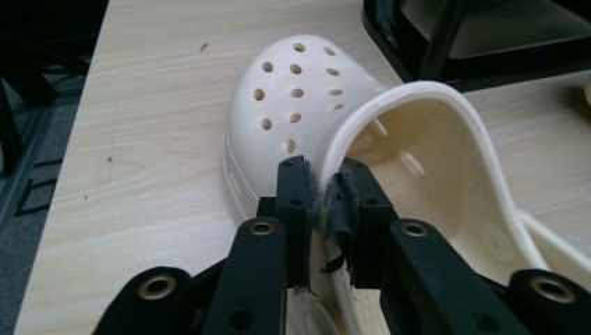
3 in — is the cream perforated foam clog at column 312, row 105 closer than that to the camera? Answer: no
